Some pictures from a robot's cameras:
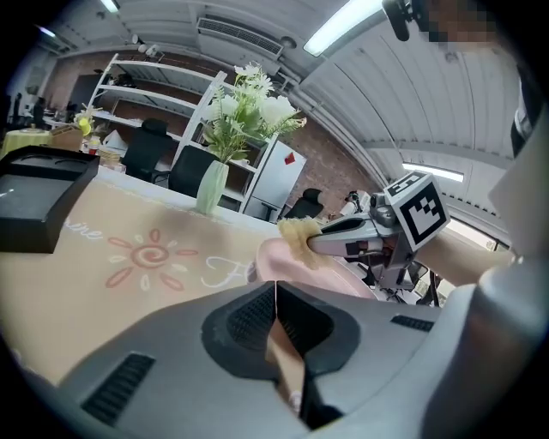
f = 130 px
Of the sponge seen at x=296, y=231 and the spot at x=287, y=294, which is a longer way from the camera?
The sponge seen at x=296, y=231.
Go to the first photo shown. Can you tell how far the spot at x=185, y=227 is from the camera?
20.3 cm.
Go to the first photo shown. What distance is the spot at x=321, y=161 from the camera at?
255.7 cm.
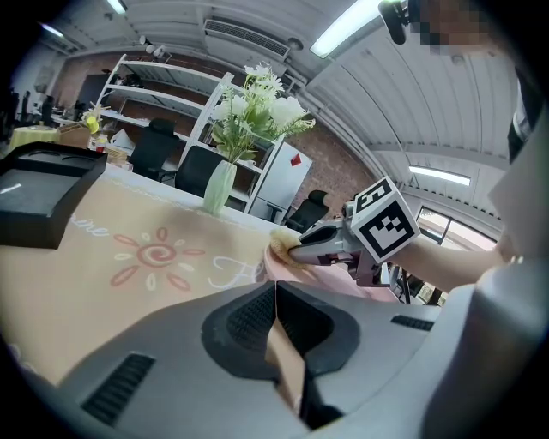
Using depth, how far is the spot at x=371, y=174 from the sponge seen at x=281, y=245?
400.9 cm.
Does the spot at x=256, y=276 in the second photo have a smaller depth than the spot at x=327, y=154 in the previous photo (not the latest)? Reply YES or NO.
YES.
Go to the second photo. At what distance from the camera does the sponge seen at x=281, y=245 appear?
23.2 cm.
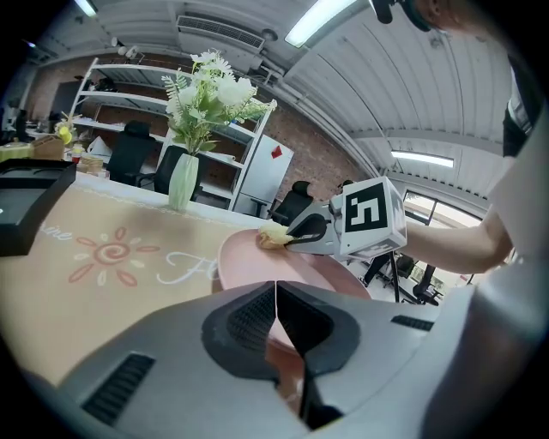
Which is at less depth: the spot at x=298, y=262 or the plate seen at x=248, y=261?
The plate seen at x=248, y=261.
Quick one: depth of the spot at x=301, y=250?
22.2 cm.
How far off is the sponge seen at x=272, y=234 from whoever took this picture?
24.7 cm.
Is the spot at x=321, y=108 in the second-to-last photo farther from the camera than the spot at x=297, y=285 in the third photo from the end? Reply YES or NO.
YES.
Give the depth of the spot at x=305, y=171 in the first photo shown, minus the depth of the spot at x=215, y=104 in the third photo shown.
236.2 cm.
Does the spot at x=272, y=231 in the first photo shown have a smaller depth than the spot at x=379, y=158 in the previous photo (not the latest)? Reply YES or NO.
YES.
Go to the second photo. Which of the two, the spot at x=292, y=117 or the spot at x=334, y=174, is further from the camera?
The spot at x=334, y=174.
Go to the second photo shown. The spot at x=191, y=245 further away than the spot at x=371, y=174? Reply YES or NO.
NO.
